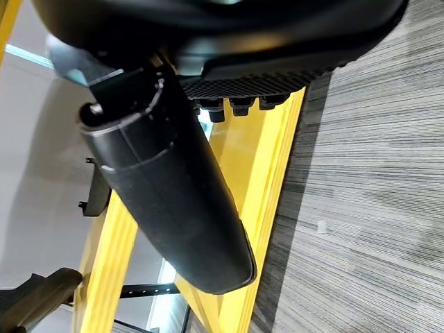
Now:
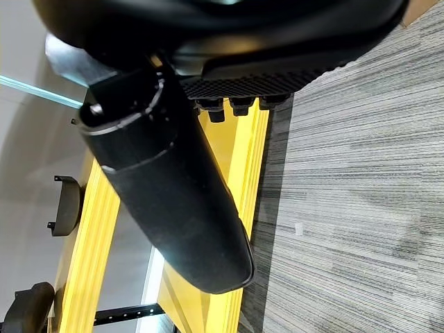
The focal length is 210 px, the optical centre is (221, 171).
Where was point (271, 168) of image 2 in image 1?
[297, 162]
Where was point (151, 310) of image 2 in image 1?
[168, 289]
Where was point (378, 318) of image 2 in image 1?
[398, 325]
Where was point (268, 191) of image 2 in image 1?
[292, 185]
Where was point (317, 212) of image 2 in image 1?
[343, 211]
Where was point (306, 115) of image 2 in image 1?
[342, 106]
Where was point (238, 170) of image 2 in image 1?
[263, 162]
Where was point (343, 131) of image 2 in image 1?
[382, 127]
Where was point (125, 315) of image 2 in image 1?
[144, 291]
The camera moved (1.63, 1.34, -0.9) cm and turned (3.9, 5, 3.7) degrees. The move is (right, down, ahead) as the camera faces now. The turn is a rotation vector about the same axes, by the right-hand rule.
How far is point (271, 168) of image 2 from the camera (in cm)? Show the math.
Match in image 1: (297, 162)
Lens distortion: small
With the camera's turn undone = (297, 162) rotated by (-3.9, -5, -3.7) degrees = (277, 172)
Shift in x = 277 − 271 = 6 px, too small to triangulate
Depth by eye ≈ 81.8 cm
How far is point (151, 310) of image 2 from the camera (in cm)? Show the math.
Match in image 1: (168, 289)
Lens distortion: small
With the camera's turn undone = (168, 289) rotated by (-3.9, -5, -3.7) degrees = (154, 316)
Shift in y = 316 − 310 = 6 px, too small to triangulate
Depth by eye ≈ 86.2 cm
